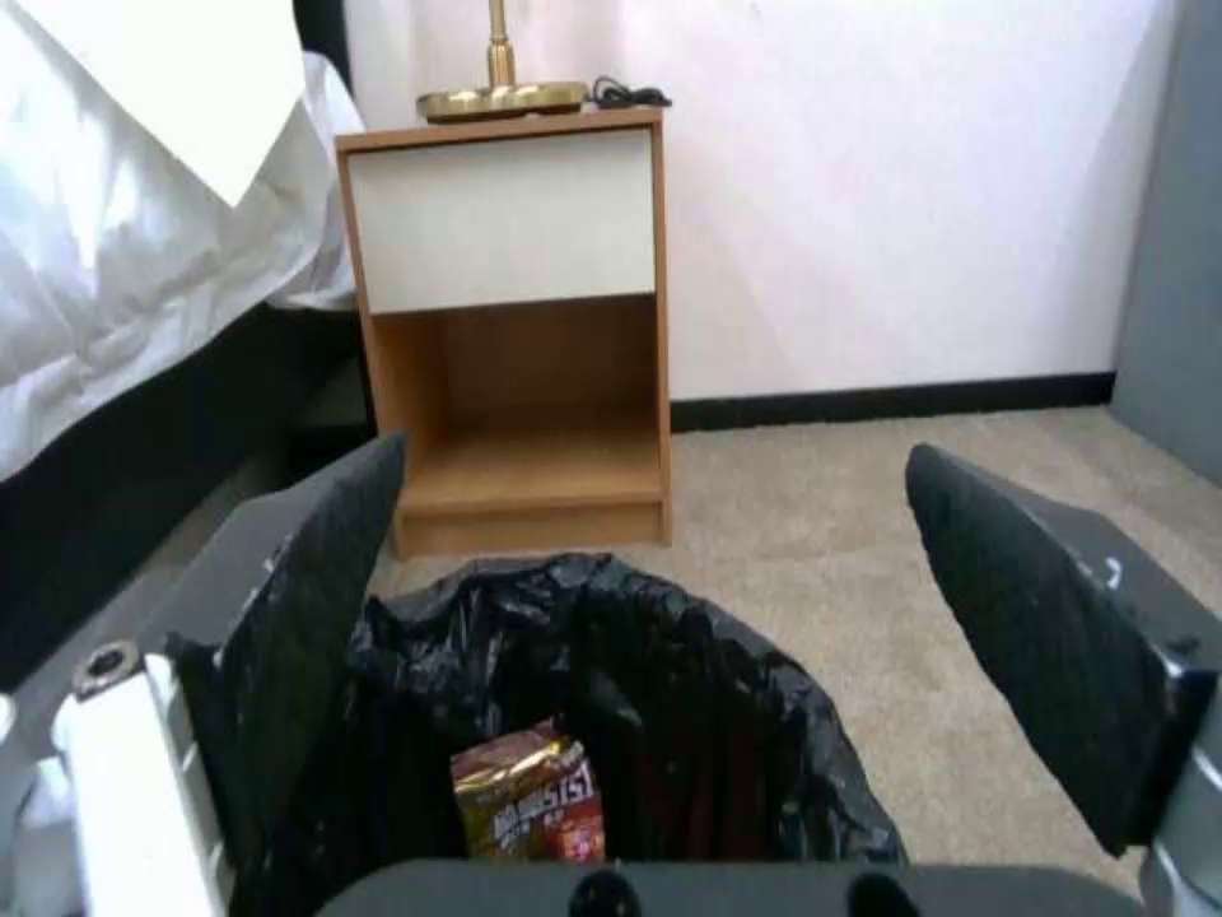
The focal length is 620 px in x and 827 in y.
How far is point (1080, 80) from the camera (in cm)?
99.3
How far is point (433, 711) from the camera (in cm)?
30.6
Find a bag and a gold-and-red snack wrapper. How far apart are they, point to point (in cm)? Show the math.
Bag: pixel (713, 712), depth ≈ 30.1 cm
Gold-and-red snack wrapper: pixel (527, 792), depth ≈ 32.2 cm
Difference in the image plane ≈ 10.0 cm
Depth difference = 32.2 - 30.1 = 2.1 cm
Straight-line distance = √(difference in the image plane² + depth difference²) = √(10.0² + 2.1²) = 10.2 cm
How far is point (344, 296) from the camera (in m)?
0.823
